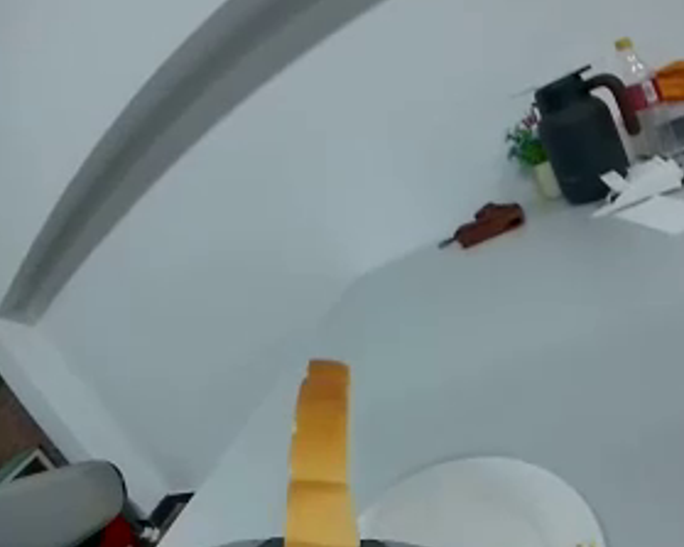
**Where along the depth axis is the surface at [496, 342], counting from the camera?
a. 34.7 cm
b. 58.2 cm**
a.

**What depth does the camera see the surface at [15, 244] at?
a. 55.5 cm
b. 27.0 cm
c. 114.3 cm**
c.

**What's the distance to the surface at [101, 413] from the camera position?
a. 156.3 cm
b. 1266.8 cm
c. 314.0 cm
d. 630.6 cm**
a.

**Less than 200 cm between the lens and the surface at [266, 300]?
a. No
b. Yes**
b.

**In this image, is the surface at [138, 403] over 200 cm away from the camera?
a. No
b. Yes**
a.

